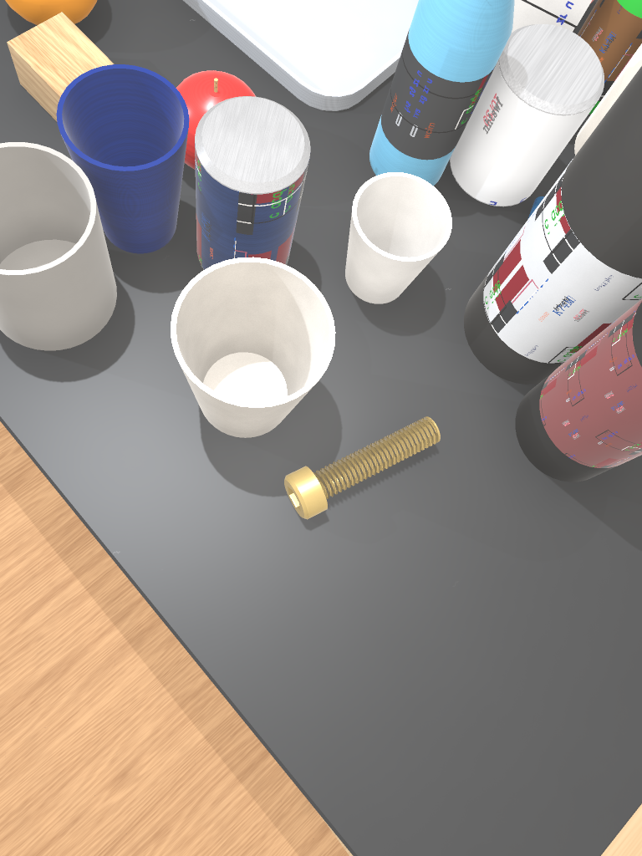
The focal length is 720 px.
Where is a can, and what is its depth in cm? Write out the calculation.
Location: (248, 180)
Edge pixels: (196, 183), (305, 181)
Apparent span = sqrt((305 - 196)**2 + (183 - 181)**2) = 109 px
Real span ~ 6.4 cm
Distance from the camera = focal length * real span / apparent span = 720 * 6.4 / 109 = 42.3 cm
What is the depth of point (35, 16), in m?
0.52
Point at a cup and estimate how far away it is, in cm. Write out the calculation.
Location: (396, 230)
Edge pixels: (346, 278), (431, 184)
Apparent span = sqrt((431 - 346)**2 + (278 - 184)**2) = 127 px
Real span ~ 8.6 cm
Distance from the camera = focal length * real span / apparent span = 720 * 8.6 / 127 = 48.8 cm
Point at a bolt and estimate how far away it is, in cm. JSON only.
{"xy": [357, 466], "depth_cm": 46.3}
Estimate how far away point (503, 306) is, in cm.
46.8
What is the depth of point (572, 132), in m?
0.50
